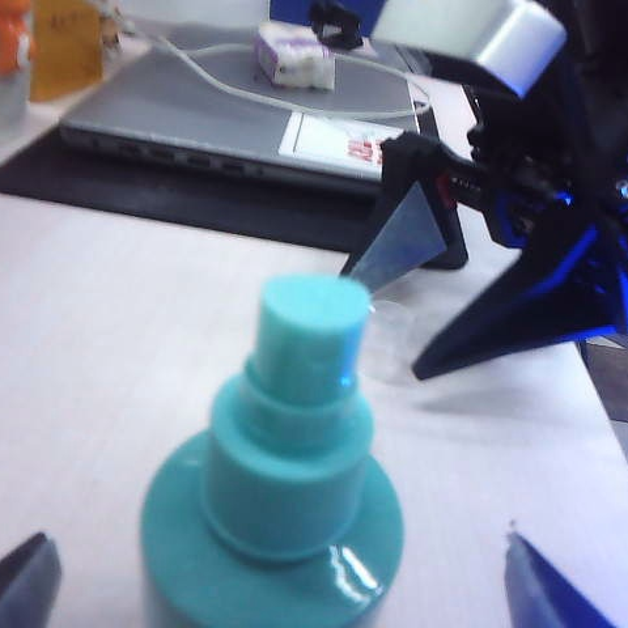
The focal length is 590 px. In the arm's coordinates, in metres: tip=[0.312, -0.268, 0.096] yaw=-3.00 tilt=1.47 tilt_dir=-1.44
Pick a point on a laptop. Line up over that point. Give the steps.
Laptop: pixel (156, 111)
Where the gripper would land: (276, 553)
Gap right in the picture: about -0.103 m
Gap up in the picture: about 0.324 m
Picture right, in the arm's axes = (cos(yaw), sin(yaw)) = (cos(-3.00), sin(-3.00)) = (-0.990, -0.141)
Picture up, in the arm's axes = (-sin(yaw), cos(yaw)) = (0.141, -0.990)
Move = gap right * picture right + gap up * picture up = -0.103 * (-0.990, -0.141) + 0.324 * (0.141, -0.990) = (0.148, -0.306) m
Target = tip + move = (0.312, -0.268) + (0.148, -0.306) = (0.460, -0.574) m
Distance to move = sqrt(0.148^2 + (-0.306)^2) = 0.340 m
Lined up before moving (within 0.02 m)? 0.340 >= 0.02, so no
